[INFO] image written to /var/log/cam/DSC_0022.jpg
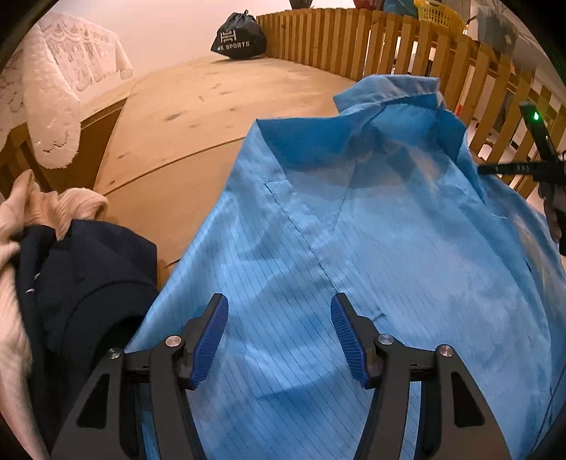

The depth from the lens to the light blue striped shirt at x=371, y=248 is 16 centimeters.
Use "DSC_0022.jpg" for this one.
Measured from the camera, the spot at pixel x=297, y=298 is 13 centimeters away.
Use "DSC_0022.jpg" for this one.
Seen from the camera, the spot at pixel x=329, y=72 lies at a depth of 55 centimeters.
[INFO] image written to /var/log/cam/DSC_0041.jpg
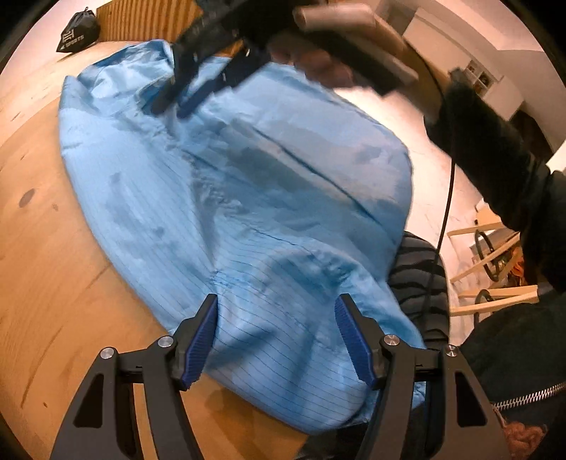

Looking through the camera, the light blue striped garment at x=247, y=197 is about 20 centimeters away.
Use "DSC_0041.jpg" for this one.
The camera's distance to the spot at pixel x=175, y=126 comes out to 22 centimeters.
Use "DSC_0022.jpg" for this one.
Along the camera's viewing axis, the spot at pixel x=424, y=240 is 17 centimeters out.
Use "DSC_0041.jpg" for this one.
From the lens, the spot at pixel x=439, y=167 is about 166 centimeters away.
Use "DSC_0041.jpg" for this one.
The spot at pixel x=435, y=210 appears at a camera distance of 127 centimeters.
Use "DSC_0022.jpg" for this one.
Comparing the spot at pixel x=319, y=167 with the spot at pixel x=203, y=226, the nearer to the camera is the spot at pixel x=203, y=226.
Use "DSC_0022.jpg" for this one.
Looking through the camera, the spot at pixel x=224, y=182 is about 21 centimeters away.
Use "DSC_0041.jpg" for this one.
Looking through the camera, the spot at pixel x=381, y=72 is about 10 centimeters away.
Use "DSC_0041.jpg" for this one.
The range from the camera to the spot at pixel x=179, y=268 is 15 centimeters.
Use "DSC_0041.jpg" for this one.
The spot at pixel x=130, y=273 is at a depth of 14 centimeters.
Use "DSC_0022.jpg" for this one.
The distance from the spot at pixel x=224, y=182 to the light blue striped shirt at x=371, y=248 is 15 centimeters.
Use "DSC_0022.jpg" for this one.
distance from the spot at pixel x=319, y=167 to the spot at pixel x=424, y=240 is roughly 13 centimeters
